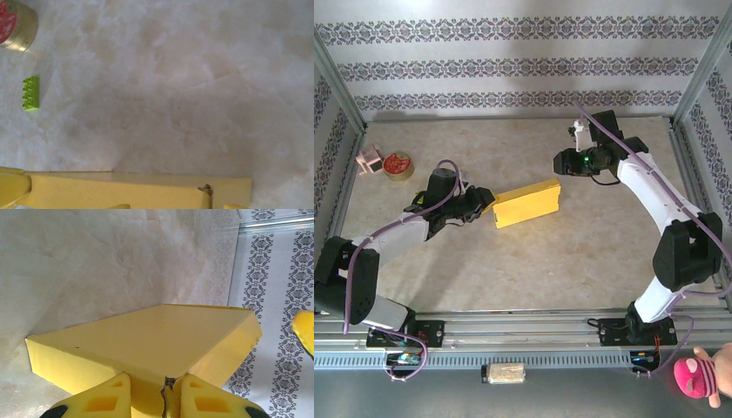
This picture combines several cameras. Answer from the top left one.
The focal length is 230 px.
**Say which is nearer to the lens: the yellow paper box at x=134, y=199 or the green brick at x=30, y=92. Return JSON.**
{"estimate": "yellow paper box"}

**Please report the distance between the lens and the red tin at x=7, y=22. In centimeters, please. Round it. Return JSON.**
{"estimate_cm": 45}

